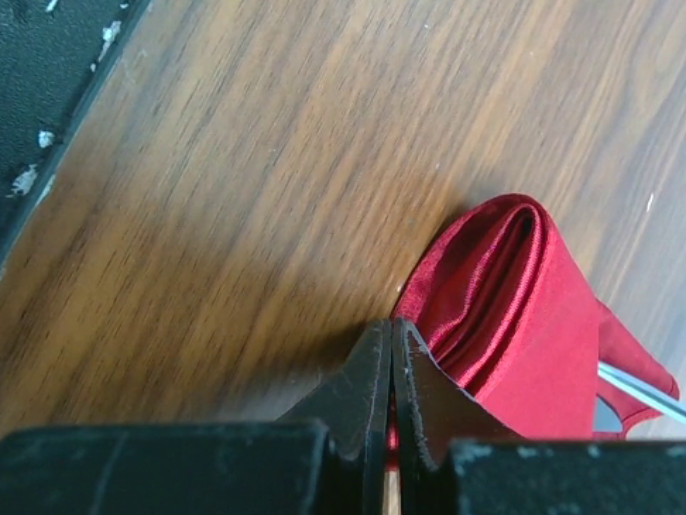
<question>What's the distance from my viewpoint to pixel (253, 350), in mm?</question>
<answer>approx. 127 mm</answer>
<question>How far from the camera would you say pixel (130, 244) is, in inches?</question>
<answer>approx. 4.0 in</answer>
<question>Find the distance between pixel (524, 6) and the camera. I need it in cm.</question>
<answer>approx. 15.0 cm</answer>
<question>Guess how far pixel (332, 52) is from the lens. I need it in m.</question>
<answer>approx. 0.116 m</answer>
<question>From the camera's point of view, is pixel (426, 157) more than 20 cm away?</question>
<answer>no</answer>
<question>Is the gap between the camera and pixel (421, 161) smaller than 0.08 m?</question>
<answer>no</answer>
